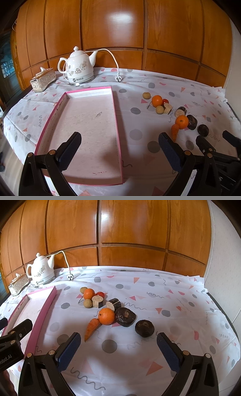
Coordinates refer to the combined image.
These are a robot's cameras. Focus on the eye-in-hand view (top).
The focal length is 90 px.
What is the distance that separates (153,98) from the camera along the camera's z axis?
28.2 centimetres

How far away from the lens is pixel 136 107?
0.926ft

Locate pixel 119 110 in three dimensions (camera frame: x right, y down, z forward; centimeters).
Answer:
(0.1, 1.7, 27.0)

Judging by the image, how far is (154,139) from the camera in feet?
0.632

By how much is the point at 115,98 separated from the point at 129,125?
0.416 feet

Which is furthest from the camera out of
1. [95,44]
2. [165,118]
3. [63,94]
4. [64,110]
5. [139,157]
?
[95,44]

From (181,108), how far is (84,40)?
616 mm

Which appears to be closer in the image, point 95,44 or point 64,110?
point 64,110

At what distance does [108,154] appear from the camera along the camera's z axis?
16.6 cm

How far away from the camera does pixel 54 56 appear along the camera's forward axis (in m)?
0.521

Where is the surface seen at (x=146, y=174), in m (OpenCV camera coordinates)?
(0.050, 0.128, 0.131)

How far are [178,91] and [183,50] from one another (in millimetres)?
275

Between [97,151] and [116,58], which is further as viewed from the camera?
[116,58]

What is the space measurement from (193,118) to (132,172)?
229 millimetres

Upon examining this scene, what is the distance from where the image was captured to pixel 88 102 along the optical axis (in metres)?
0.302

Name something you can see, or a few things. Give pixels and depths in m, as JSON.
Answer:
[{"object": "pink-rimmed empty tray", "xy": [108, 118], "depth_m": 0.246}, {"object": "white floral kettle", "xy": [78, 68], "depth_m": 0.382}, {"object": "patterned tissue box", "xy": [43, 79], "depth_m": 0.409}]

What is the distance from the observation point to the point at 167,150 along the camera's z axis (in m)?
0.077

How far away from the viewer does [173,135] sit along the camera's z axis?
0.190m
